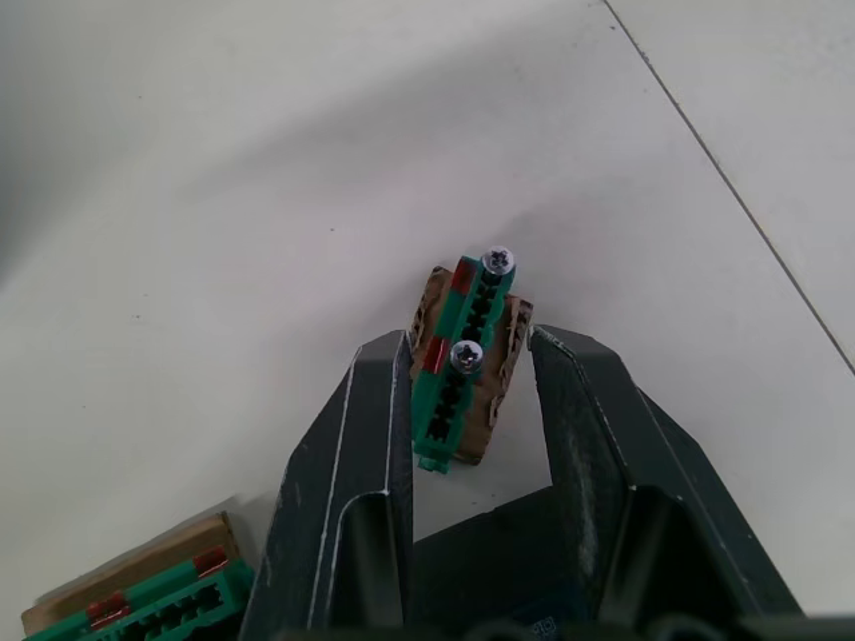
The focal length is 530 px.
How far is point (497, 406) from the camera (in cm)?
11.7
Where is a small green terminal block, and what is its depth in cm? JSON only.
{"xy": [458, 346], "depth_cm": 11.3}
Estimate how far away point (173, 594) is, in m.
0.099
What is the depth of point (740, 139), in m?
0.148
